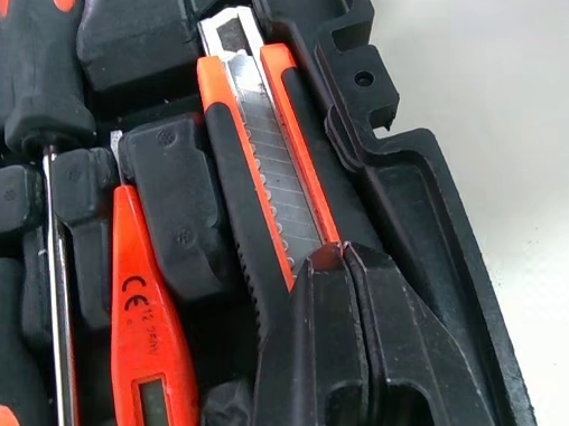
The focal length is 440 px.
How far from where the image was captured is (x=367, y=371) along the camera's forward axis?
0.059 metres

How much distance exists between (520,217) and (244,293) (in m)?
0.075

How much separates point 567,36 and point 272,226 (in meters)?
0.110

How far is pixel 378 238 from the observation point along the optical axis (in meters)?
0.107

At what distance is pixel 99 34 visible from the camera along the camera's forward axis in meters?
0.137

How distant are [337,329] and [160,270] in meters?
0.057

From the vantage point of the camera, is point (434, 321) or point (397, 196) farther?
point (397, 196)

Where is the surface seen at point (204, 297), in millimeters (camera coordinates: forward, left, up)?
(108, 20, -21)

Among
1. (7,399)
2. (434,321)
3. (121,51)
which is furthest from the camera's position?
(121,51)

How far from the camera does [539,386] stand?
0.099m

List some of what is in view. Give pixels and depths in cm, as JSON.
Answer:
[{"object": "knife", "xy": [268, 155], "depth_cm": 11.8}, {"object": "slim orange tester", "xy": [145, 359], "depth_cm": 10.0}]

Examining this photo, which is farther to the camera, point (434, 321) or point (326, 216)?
point (326, 216)

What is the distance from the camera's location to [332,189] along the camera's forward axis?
0.111 meters

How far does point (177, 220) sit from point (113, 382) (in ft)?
0.131

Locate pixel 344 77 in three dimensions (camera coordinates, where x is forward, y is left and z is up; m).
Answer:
(0.111, -0.015, 0.034)

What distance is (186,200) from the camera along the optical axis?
112mm

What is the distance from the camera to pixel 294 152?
117mm

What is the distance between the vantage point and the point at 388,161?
104mm
